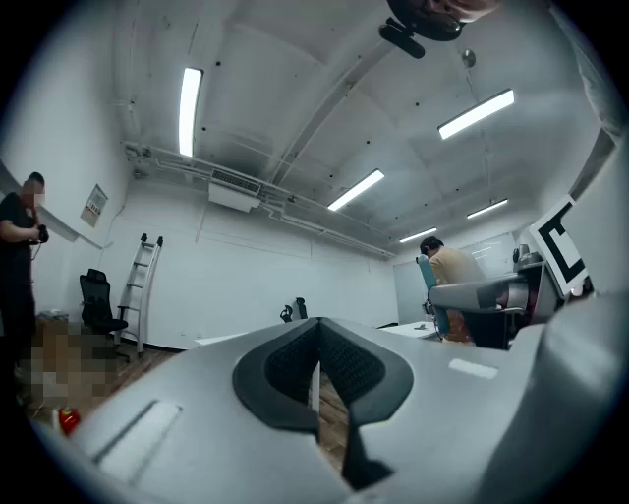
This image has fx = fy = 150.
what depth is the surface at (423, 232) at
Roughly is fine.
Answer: Roughly 18.4m from the viewpoint.
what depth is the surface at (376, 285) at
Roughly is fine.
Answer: Roughly 22.5m from the viewpoint.
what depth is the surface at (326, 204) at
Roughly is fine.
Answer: Roughly 17.6m from the viewpoint.
